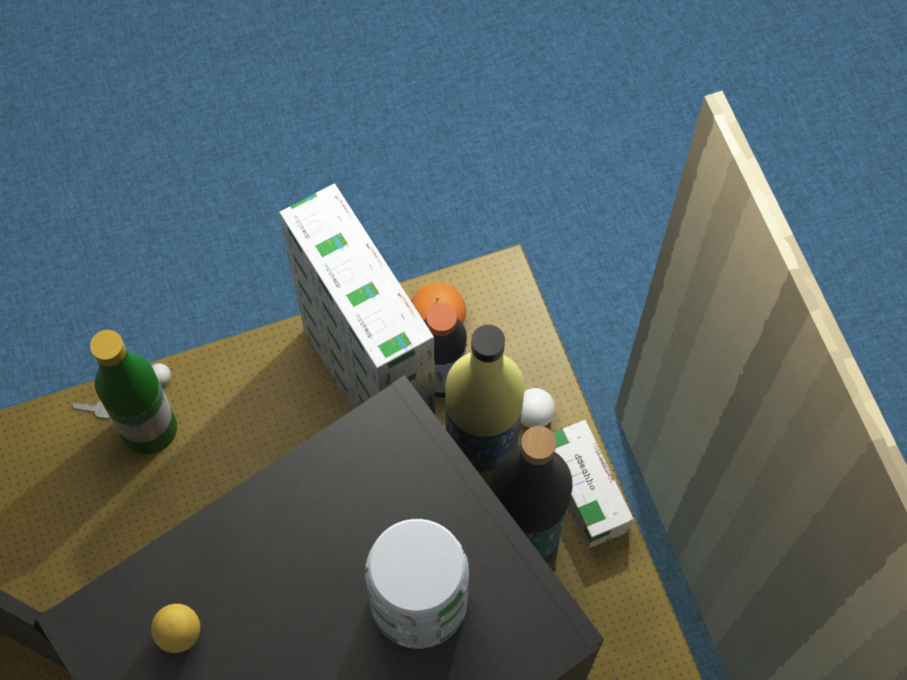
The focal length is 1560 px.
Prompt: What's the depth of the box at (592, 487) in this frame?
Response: The camera's distance to the box at (592, 487) comes out to 161 cm.

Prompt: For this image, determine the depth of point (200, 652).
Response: The z-distance from the camera to point (200, 652) is 130 cm.

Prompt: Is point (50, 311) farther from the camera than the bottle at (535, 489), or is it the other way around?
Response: Between the bottle at (535, 489) and point (50, 311), the one that lies farther from the camera is point (50, 311).

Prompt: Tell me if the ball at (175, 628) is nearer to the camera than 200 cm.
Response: Yes

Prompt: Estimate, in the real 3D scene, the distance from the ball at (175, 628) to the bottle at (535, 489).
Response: From the ball at (175, 628) to the bottle at (535, 489) it is 35 cm.

